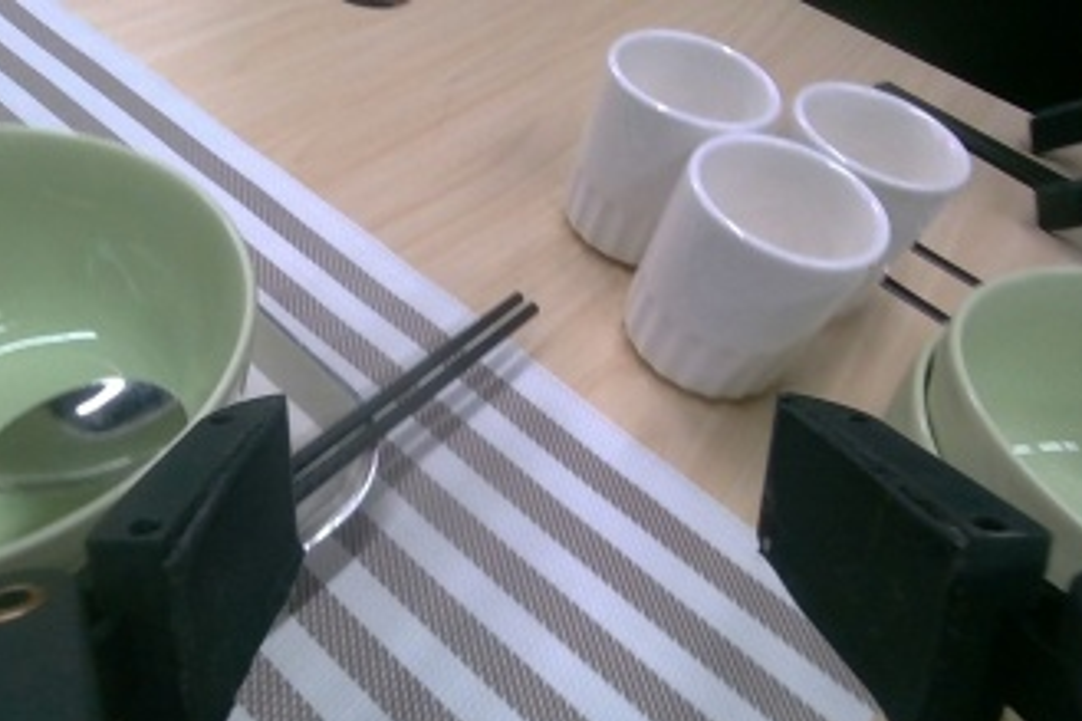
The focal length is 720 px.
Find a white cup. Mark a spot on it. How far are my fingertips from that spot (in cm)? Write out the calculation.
Where the fingertips would meet: at (522, 441), depth ≈ 11.4 cm
White cup: at (672, 64), depth ≈ 27.1 cm
Forward = object depth - fingertip depth = 27.1 - 11.4 = 15.7 cm
Right of the fingertips ≈ 7.1 cm
Down from the fingertips ≈ -13.3 cm
Distance = √(forward² + right² + down²) = √(15.7² + 7.1² + (-13.3)²) = 21.8 cm
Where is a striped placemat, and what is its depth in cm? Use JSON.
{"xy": [544, 633], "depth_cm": 19.2}
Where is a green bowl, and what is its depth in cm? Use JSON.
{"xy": [1, 265], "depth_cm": 19.1}
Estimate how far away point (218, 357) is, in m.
0.178
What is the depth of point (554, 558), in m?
0.206
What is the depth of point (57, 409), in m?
0.184
